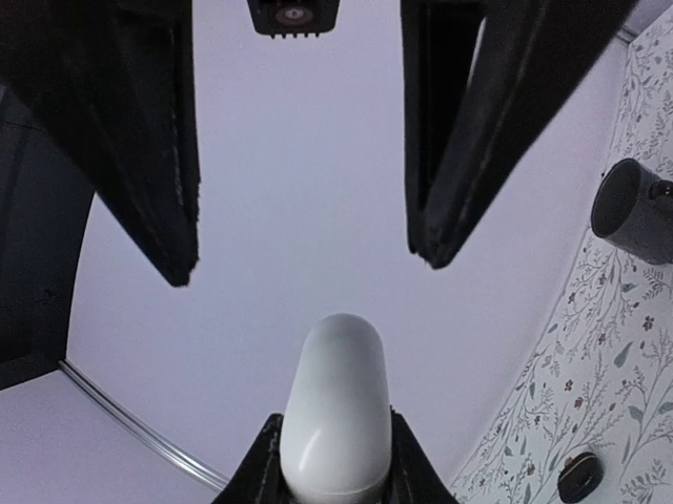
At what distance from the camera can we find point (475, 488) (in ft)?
1.455

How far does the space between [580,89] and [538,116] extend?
2.183ft

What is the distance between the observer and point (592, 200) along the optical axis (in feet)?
1.631

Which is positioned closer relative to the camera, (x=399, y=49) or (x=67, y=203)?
(x=399, y=49)

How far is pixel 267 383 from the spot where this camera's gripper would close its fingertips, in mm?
592

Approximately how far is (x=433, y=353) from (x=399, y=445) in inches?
21.05

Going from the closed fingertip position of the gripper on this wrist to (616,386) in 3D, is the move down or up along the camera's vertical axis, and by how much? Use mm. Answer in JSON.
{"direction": "down", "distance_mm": 93}

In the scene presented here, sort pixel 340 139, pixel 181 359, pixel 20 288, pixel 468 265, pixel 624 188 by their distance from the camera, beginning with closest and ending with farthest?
pixel 624 188
pixel 468 265
pixel 340 139
pixel 181 359
pixel 20 288

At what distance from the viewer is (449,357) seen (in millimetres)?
563

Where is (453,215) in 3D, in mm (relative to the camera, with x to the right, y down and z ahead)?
(22, -6, 63)

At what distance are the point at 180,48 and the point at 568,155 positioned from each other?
0.631 m

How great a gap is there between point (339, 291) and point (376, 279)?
0.220 feet

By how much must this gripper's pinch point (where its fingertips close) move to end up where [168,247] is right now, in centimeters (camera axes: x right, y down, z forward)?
(-3.0, -5.2, -3.3)

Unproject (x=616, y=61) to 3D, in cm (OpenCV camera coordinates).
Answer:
(53.8, -35.3, 47.0)

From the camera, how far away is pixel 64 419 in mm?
596

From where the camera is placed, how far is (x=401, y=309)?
57.9cm

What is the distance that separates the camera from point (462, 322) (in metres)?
0.558

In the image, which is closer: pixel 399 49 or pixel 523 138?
pixel 523 138

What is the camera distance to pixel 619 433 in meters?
0.233

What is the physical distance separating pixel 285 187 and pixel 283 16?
0.498 meters

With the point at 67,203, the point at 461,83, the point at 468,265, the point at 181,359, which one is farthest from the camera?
the point at 67,203

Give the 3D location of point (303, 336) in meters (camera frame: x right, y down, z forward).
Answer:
(-0.053, 0.158, 0.617)

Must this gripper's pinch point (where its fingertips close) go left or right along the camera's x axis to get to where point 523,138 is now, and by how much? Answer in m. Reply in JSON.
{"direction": "right", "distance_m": 0.029}

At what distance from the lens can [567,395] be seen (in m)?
0.356

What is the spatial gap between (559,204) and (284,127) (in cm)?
49.6

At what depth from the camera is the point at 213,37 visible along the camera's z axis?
2.083 ft

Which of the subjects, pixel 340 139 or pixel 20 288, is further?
pixel 20 288
